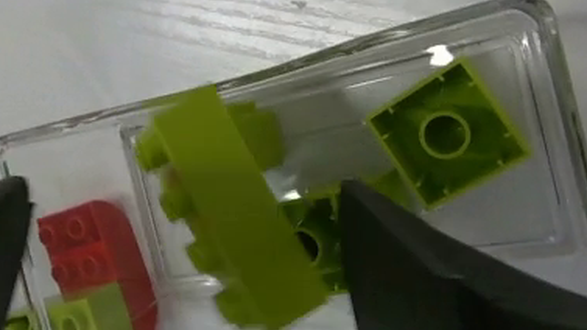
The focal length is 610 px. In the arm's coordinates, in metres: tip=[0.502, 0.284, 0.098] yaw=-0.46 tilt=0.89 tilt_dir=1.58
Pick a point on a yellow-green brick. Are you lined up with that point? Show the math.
Yellow-green brick: pixel (231, 204)
Spot straight below the gripper: (238, 170)
Offset right in the picture: about 0.000 m
Offset up in the picture: about -0.009 m
Picture right, in the arm's axes = (cos(yaw), sin(yaw)) = (cos(-0.46), sin(-0.46)) = (0.896, -0.444)
Picture up, in the arm's axes = (-sin(yaw), cos(yaw)) = (0.444, 0.896)
Move = offset right * picture right + offset up * picture up = 0.000 * (0.896, -0.444) + (-0.009) * (0.444, 0.896) = (-0.004, -0.008) m
New position = tip + move = (0.502, 0.284) + (-0.004, -0.008) = (0.498, 0.276) m
Length of the move = sqrt((-0.004)^2 + (-0.008)^2) = 0.009 m
Lined up (within 0.02 m)? 0.009 < 0.02, so yes
